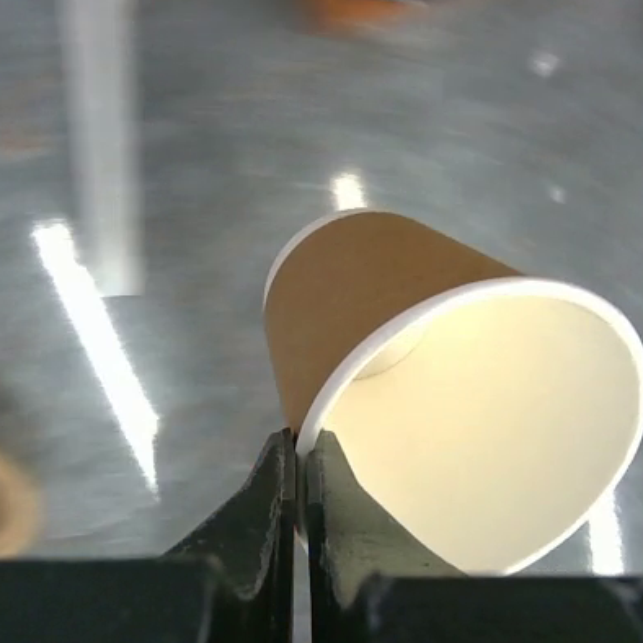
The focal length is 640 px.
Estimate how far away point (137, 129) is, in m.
0.288
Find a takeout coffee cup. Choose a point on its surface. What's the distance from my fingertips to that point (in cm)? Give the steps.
Where the fingertips would meet: pixel (304, 443), depth ≈ 14.9 cm
Takeout coffee cup: pixel (482, 389), depth ≈ 19.5 cm
Ahead = object depth - fingertip depth = 19.5 - 14.9 = 4.6 cm
Right of the fingertips ≈ 5.4 cm
Down from the fingertips ≈ -1.1 cm
Distance = √(ahead² + right² + down²) = √(4.6² + 5.4² + (-1.1)²) = 7.2 cm
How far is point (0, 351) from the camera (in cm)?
30.6
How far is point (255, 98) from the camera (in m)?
0.297
